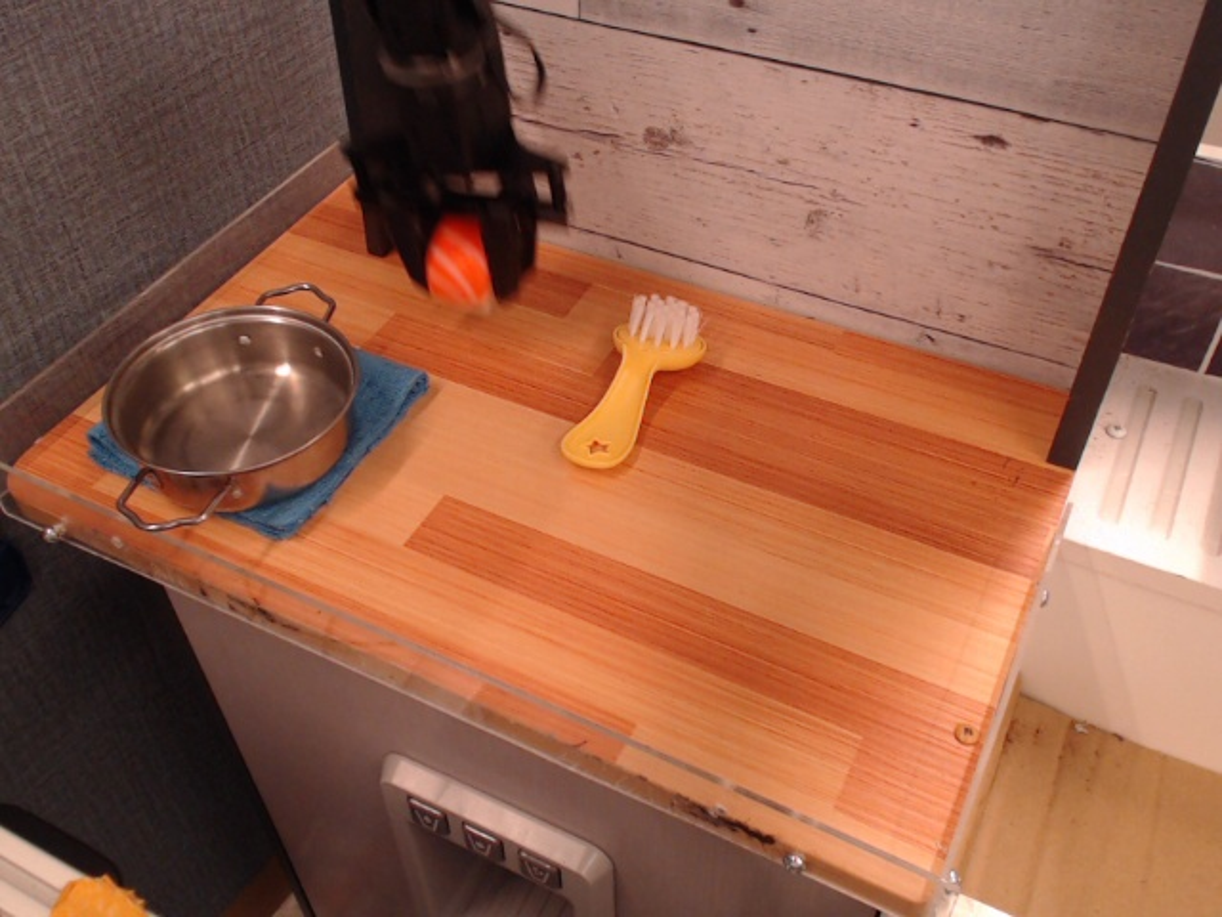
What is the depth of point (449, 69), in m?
0.441
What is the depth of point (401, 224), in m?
0.502
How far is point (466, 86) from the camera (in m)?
0.457
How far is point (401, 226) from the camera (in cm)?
50.3
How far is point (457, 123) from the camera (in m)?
0.460
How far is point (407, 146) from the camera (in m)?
0.476
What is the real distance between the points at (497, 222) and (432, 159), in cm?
3.6
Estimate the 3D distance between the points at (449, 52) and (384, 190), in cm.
7.5
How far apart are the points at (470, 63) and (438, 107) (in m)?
0.023
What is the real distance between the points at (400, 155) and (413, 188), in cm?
1.8
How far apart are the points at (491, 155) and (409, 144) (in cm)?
3.4
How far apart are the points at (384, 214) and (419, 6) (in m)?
0.098
